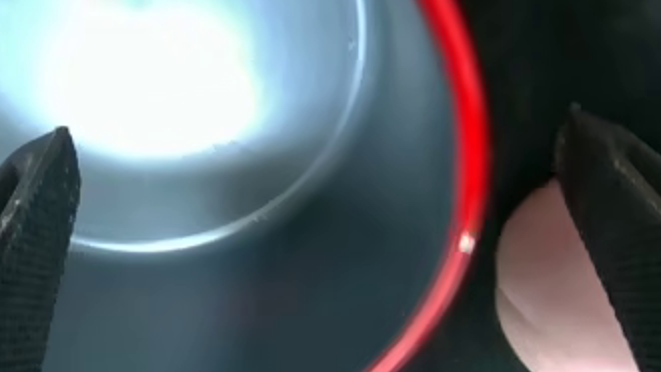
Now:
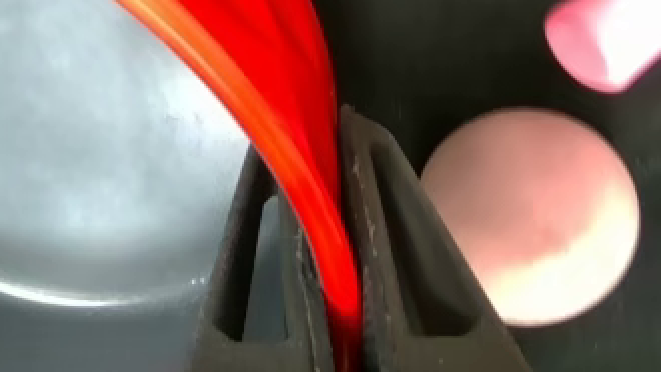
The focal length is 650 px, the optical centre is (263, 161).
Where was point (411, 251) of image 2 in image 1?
on the gripper
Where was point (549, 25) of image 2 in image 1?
out of view
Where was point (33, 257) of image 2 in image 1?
hidden
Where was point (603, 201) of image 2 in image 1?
out of view
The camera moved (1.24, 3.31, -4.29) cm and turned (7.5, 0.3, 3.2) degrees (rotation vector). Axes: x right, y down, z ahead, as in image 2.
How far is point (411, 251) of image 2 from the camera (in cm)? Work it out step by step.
In image 1: it moves with the camera, so can't triangulate
Depth ≈ 8.6 cm
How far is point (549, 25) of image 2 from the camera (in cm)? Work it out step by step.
In image 1: out of view, so can't triangulate
Depth ≈ 14.8 cm
